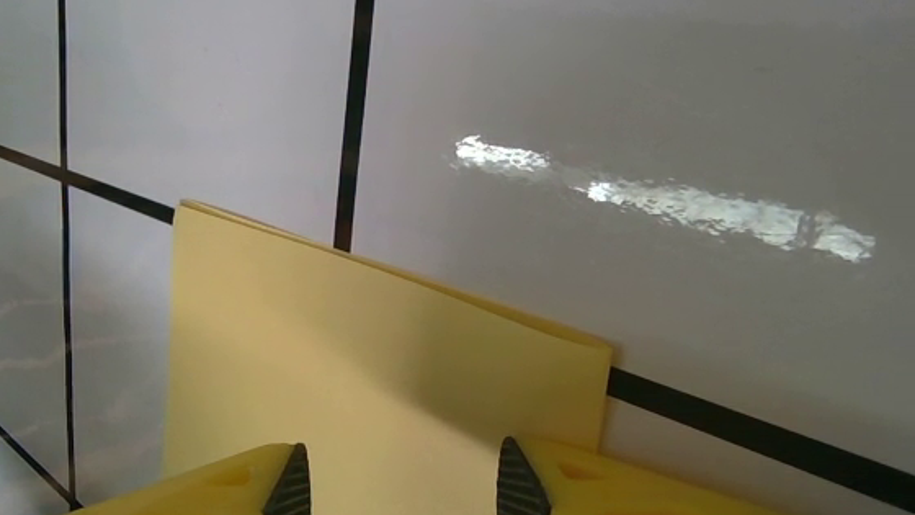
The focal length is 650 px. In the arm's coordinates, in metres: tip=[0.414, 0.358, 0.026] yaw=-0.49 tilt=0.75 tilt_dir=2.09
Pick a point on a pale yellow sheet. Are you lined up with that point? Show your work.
Pale yellow sheet: pixel (401, 375)
Spot straight below the gripper: (447, 449)
Gap right in the image: about -0.009 m
Gap up in the image: about 0.011 m
Image right, in the arm's axes = (cos(yaw), sin(yaw)) = (cos(-0.49), sin(-0.49)) = (0.882, -0.471)
Image up, in the arm's axes = (-sin(yaw), cos(yaw)) = (0.471, 0.882)
Move = gap right * image right + gap up * image up = -0.009 * (0.882, -0.471) + 0.011 * (0.471, 0.882) = (-0.003, 0.014) m
Target = tip + move = (0.414, 0.358) + (-0.003, 0.014) = (0.411, 0.372) m
Distance to move = sqrt((-0.003)^2 + 0.014^2) = 0.014 m
Lined up (within 0.02 m)? 0.014 < 0.02, so yes
